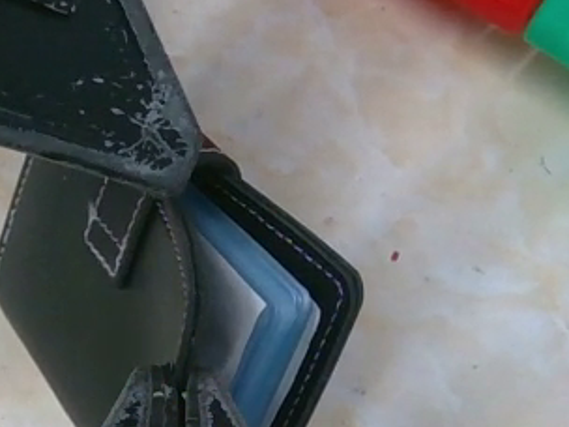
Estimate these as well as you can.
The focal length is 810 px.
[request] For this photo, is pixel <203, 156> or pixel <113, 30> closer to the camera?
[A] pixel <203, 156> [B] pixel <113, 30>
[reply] [B]
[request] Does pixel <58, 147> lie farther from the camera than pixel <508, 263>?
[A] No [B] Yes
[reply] [A]
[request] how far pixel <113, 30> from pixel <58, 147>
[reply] 2.1 centimetres.
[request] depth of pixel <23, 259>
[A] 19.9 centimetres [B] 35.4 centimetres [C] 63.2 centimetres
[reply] [A]
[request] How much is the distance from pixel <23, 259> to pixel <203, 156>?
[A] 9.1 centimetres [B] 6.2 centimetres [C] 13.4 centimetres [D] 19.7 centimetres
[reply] [B]
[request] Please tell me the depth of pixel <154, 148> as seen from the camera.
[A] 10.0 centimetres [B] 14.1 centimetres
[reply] [B]
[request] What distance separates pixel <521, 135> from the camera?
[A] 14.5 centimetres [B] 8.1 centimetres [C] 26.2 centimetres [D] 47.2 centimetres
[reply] [C]
